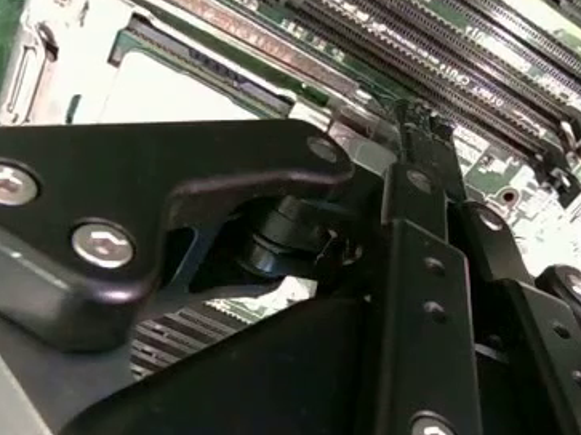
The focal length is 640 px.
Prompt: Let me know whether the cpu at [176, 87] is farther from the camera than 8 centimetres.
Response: Yes

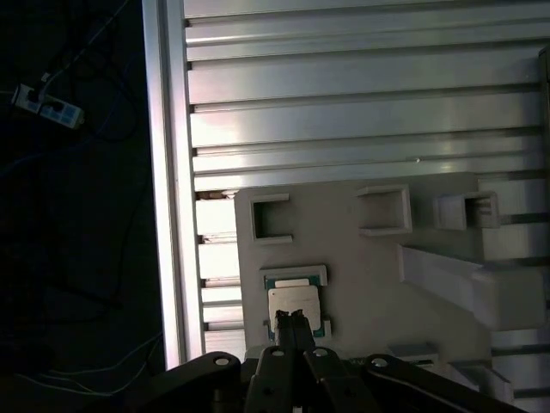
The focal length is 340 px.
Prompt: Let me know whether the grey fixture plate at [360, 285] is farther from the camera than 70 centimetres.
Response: No

